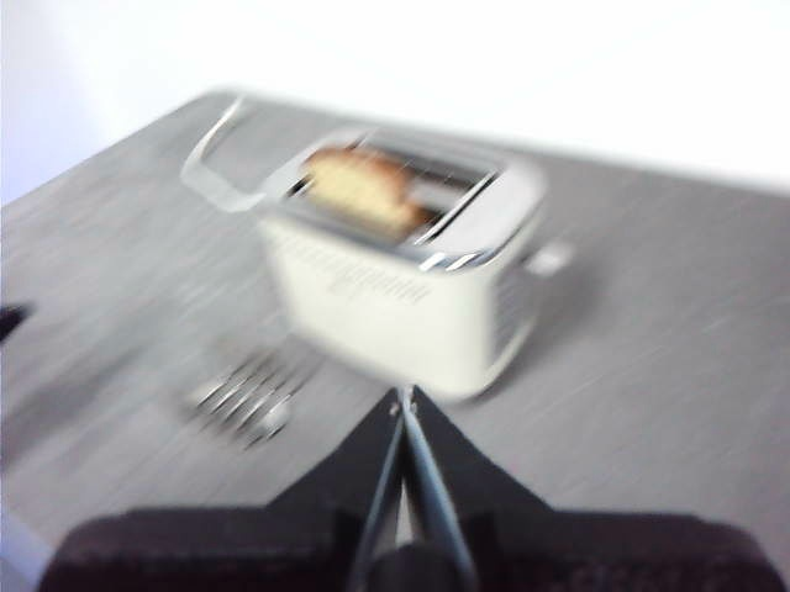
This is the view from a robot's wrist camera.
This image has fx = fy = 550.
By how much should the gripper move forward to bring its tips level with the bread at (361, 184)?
36.9 cm
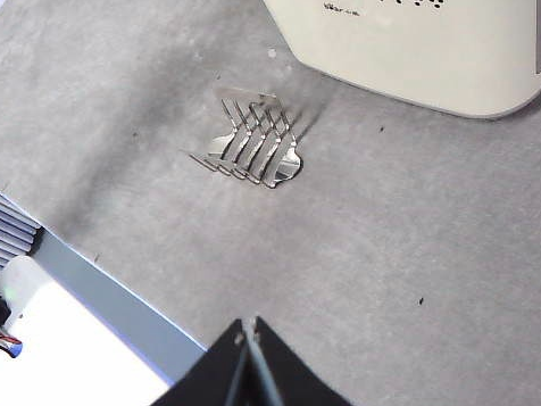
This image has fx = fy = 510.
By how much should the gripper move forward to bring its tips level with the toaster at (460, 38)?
25.8 cm
